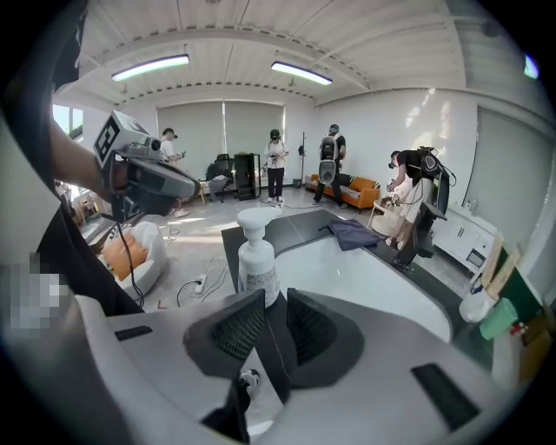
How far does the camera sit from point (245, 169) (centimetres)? Its depth is about 287.4 cm.
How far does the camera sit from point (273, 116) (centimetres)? Its depth is about 305.1 cm.
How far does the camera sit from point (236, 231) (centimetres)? Its depth is about 43.1 cm.
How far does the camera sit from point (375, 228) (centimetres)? Its depth is about 184.9 cm.
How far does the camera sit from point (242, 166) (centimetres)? Its depth is about 281.3 cm.
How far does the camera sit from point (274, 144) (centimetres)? Its depth is about 235.4 cm.
